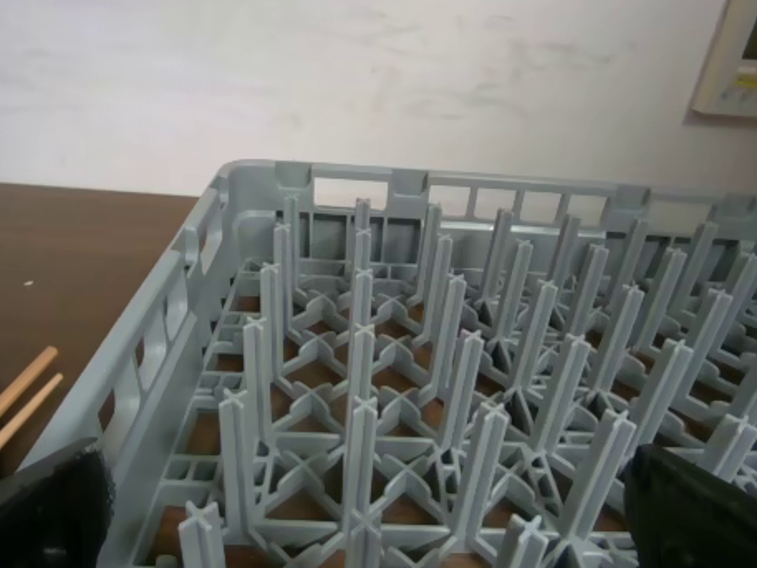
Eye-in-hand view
### Robot, how far forward along the gripper's pointing direction is the grey plastic lattice rack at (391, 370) from your fingertips? Give it in inches.
9.3 in more.

### State whether the grey plastic lattice rack appears left or right of the gripper.
right

